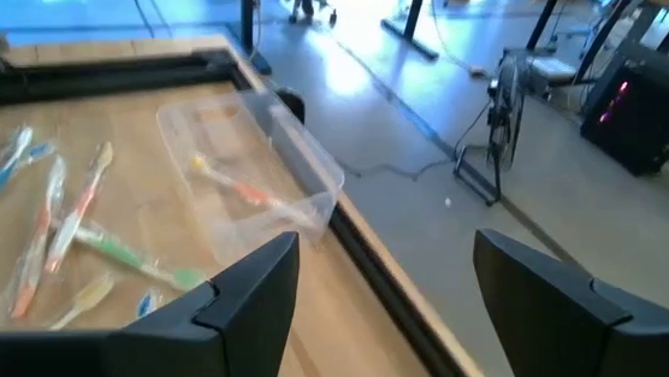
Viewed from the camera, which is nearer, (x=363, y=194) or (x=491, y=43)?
(x=363, y=194)

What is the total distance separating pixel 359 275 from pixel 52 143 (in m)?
0.400

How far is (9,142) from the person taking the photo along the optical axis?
0.472 meters

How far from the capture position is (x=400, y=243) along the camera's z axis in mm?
1592

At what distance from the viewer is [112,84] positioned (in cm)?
57.4

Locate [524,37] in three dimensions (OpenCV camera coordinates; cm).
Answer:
(192.6, -152.8, 378.9)

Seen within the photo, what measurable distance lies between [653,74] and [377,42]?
6.167 feet

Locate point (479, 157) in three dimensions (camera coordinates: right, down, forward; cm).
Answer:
(80.0, -17.3, 209.8)

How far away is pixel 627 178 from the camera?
219.7 cm

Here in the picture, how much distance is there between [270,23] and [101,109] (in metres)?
2.832

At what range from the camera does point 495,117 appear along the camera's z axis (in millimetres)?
1761

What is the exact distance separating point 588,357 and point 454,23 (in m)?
4.217

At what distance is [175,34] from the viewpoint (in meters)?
2.642

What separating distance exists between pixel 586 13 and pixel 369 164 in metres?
4.055

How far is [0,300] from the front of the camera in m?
0.339

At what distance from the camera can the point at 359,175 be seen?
187.7 cm

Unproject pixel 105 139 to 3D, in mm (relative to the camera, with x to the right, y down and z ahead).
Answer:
(-290, -63, 507)

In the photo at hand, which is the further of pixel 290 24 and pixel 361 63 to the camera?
pixel 290 24

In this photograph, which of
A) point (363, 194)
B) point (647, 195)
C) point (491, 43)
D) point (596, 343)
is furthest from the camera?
point (491, 43)

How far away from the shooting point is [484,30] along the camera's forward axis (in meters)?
3.749

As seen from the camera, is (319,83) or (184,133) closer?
(184,133)

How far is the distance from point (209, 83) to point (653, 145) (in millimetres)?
2534

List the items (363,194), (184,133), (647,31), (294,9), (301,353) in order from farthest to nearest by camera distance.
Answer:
(294,9), (647,31), (363,194), (184,133), (301,353)
